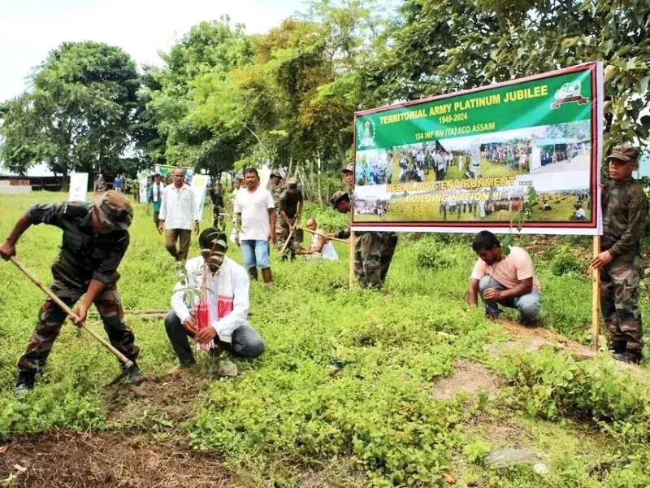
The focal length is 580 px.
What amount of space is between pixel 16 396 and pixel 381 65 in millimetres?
8227

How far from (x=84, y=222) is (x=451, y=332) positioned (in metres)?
3.11

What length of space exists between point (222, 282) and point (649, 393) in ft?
9.90

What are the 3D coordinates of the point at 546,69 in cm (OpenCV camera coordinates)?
(242, -190, 634)

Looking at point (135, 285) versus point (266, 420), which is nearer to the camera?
point (266, 420)

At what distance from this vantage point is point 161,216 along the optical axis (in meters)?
8.83

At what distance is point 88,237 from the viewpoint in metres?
4.04

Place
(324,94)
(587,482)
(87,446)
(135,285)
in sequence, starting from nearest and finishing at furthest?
(587,482), (87,446), (135,285), (324,94)

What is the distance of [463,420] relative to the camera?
364 centimetres

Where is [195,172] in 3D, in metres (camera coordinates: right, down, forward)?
(-6.52, -3.62, 29.23)

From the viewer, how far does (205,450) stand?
135 inches

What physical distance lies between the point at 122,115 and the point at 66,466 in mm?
40867

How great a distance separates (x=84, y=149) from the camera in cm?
3838

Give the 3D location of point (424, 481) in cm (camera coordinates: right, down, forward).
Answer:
(52, 124, 304)

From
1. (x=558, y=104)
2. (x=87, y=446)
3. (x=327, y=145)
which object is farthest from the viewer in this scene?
(x=327, y=145)

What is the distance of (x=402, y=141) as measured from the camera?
21.4 ft

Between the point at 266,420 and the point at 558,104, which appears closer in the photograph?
the point at 266,420

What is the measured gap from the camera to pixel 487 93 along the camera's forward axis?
5656 mm

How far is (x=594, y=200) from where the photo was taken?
15.9 ft

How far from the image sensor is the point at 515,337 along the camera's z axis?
16.1 feet

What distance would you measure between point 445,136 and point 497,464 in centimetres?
375

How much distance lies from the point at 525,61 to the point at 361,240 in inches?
110

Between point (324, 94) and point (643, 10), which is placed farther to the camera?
point (324, 94)
